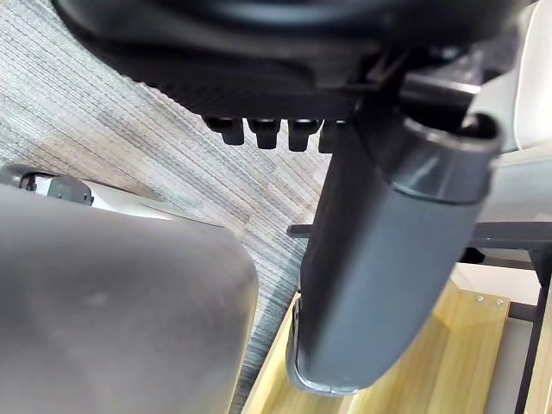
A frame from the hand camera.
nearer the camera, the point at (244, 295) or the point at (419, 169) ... point at (419, 169)
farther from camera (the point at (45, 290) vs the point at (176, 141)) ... point at (176, 141)
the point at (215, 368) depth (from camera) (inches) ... 3
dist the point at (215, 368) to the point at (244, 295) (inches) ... 1
